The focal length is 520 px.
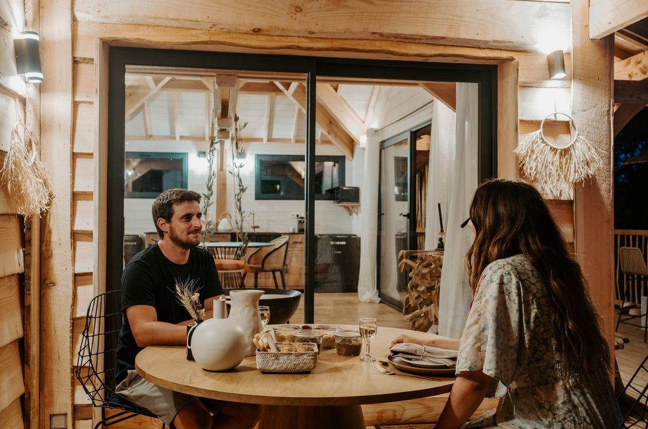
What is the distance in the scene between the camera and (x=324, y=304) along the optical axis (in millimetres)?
3701

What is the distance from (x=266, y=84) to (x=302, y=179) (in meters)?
0.80

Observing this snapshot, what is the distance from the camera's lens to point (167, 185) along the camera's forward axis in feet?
14.2

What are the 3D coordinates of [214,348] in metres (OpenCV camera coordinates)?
(-0.31, 0.38, 1.47)

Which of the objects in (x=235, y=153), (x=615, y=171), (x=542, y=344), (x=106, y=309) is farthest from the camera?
(x=615, y=171)

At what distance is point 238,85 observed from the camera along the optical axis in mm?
3291

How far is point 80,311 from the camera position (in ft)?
8.62

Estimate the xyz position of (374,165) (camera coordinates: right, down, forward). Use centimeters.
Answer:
(51, -50, 530)

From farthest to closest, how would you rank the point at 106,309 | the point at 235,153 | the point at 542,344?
1. the point at 235,153
2. the point at 106,309
3. the point at 542,344

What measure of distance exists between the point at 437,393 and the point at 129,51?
92.4 inches

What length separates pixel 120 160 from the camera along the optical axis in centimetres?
279

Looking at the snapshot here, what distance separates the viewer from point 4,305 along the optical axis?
2262 mm

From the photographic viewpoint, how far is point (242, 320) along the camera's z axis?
64.6 inches

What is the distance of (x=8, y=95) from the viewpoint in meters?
2.29

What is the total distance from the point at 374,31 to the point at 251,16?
2.19ft

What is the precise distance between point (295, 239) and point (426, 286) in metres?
1.44

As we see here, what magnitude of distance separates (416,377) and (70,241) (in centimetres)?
191

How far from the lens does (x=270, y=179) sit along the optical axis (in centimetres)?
372

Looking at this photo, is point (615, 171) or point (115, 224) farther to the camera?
point (615, 171)

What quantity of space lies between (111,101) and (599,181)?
9.01 feet

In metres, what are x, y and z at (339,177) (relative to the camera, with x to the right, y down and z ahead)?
(0.13, -0.31, 4.32)

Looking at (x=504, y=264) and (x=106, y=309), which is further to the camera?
(x=106, y=309)

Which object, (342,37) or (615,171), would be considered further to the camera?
(615,171)
